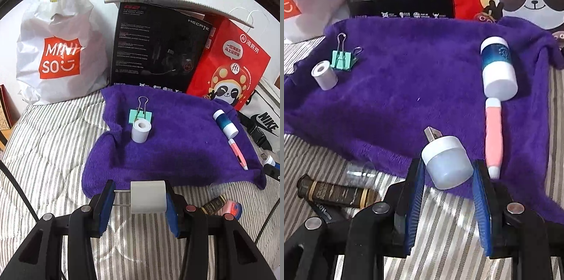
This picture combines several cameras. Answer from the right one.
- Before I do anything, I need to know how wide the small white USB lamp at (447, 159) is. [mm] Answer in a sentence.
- The small white USB lamp at (447, 159) measures 22 mm across.
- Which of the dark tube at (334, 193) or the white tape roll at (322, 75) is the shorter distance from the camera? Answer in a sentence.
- Out of the dark tube at (334, 193) and the white tape roll at (322, 75), closest to the camera is the dark tube.
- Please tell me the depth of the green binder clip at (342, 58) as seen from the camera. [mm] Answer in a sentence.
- The camera sees the green binder clip at (342, 58) at a depth of 299 mm.
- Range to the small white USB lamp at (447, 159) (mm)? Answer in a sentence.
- Seen from the camera, the small white USB lamp at (447, 159) lies at a depth of 111 mm.
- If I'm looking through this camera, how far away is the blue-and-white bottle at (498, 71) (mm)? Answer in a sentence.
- The range from the camera to the blue-and-white bottle at (498, 71) is 224 mm.
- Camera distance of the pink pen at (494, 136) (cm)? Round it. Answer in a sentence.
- The pink pen at (494, 136) has a depth from the camera of 21 cm.
